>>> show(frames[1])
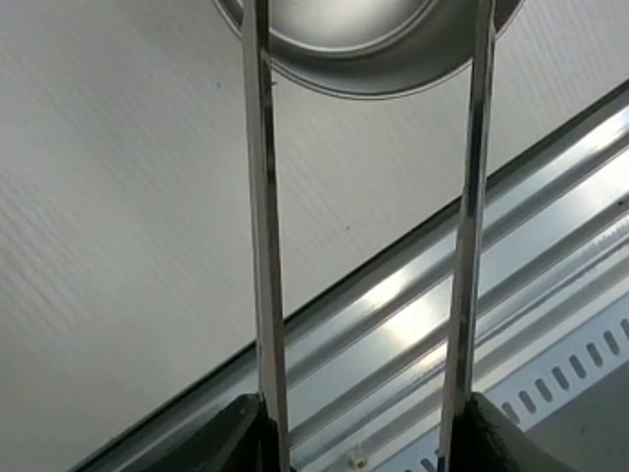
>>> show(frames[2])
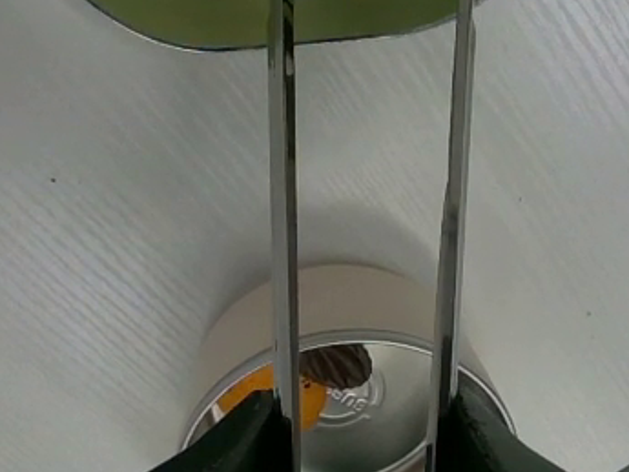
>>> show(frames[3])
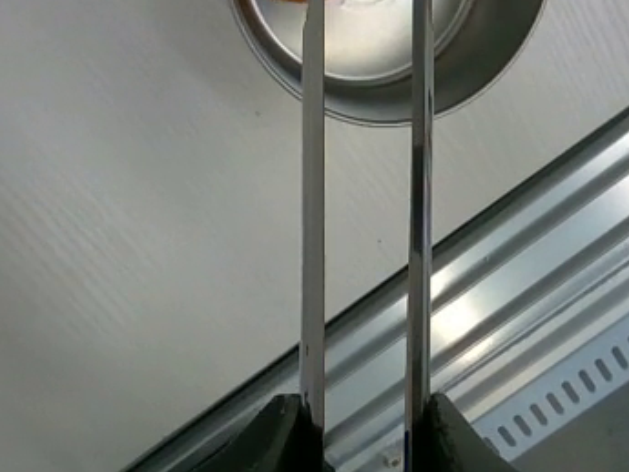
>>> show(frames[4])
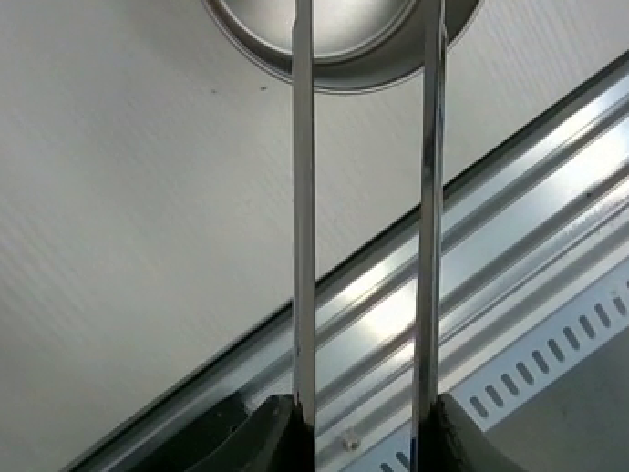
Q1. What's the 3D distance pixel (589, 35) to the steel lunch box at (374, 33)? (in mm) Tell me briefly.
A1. Looks like 111 mm.

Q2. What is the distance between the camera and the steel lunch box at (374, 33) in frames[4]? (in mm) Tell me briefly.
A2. Around 327 mm.

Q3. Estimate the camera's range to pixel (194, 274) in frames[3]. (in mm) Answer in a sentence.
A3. It's roughly 345 mm from the lens.

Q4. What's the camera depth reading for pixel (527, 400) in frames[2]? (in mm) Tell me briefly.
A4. Depth: 299 mm.

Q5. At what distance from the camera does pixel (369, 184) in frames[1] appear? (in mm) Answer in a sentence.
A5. The depth is 323 mm.

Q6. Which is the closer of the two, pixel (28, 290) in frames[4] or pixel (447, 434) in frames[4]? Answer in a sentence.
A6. Pixel (447, 434) in frames[4] is in front.

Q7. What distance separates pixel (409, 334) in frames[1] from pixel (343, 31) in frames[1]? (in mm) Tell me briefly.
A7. Looks like 146 mm.

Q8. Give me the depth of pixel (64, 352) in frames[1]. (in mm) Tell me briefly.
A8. Approximately 325 mm.

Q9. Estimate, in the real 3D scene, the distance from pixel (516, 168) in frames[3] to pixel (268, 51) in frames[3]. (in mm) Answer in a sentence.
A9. It's about 131 mm.

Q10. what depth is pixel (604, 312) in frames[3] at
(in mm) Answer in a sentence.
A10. That's 375 mm.

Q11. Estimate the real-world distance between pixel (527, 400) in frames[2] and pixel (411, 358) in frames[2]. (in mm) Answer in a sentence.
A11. I'd say 61 mm.

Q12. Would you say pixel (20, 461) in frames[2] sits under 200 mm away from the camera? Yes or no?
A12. No

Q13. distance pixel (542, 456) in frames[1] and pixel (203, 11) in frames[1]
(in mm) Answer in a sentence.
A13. I get 234 mm.

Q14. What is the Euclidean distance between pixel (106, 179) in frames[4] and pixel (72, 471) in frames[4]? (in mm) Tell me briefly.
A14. ~156 mm

